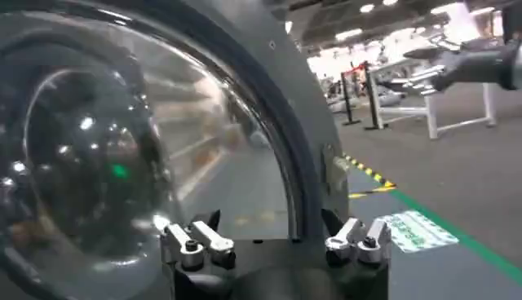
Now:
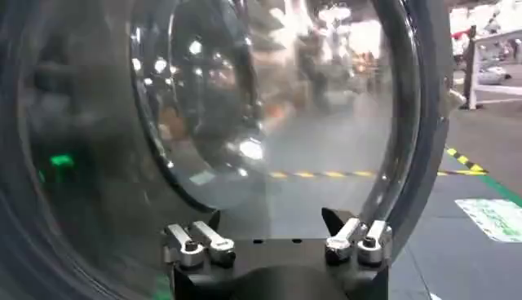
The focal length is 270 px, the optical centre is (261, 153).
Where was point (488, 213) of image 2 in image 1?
[400, 227]
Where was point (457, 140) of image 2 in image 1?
[372, 160]
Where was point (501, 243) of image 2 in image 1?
[412, 253]
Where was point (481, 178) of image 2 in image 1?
[392, 193]
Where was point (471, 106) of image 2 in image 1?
[380, 125]
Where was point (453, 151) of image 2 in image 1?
[370, 170]
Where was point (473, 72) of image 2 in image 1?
[374, 97]
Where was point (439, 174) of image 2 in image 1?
[358, 196]
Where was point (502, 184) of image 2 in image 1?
[408, 196]
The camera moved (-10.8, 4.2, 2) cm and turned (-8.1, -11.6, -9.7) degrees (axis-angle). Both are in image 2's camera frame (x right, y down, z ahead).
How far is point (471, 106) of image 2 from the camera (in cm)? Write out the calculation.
Match in image 1: (380, 125)
Lens distortion: small
Without the rotation = (380, 125) rotated by (8.1, 11.6, 9.7) degrees = (463, 108)
Shift in x = 463 − 471 = -8 px, too small to triangulate
Depth ≈ 326.4 cm
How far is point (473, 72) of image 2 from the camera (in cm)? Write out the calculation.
Match in image 1: (374, 97)
Lens distortion: small
Without the rotation = (374, 97) rotated by (8.1, 11.6, 9.7) degrees = (464, 75)
Shift in x = 464 − 473 = -9 px, too small to triangulate
Depth ≈ 327.4 cm
